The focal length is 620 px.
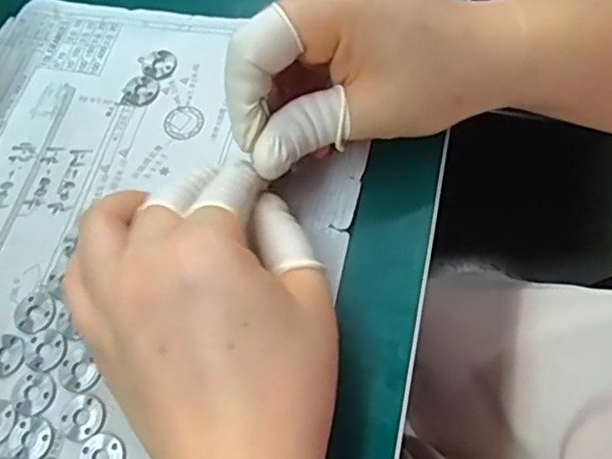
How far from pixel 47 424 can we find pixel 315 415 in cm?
11.2

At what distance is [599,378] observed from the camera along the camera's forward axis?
412 mm

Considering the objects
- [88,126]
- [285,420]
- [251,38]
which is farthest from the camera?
[88,126]

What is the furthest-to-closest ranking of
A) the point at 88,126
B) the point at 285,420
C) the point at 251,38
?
1. the point at 88,126
2. the point at 251,38
3. the point at 285,420

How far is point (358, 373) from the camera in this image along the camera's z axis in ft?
0.764

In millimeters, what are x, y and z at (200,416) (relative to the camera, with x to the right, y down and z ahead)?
(-31, 56, 183)

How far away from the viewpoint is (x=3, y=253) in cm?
26.9

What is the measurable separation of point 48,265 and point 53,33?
13.7cm

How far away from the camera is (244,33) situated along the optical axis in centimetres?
22.1

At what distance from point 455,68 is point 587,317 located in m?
0.267

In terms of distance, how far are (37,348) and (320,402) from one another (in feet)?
0.414

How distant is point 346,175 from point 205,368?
4.71 inches

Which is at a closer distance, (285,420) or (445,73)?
(285,420)

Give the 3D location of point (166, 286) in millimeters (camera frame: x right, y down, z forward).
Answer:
(-41, 17, 183)

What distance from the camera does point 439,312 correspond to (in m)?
0.449

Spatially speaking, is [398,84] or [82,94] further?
[82,94]

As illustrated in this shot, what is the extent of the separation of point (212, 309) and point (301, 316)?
0.102ft

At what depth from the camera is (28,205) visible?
279 mm

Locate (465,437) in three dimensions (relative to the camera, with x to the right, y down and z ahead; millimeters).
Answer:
(114, 150, 454)

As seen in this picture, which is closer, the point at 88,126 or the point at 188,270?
the point at 188,270

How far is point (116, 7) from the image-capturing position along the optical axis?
13.00 inches

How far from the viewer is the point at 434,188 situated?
0.869 ft

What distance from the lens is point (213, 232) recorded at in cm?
19.2
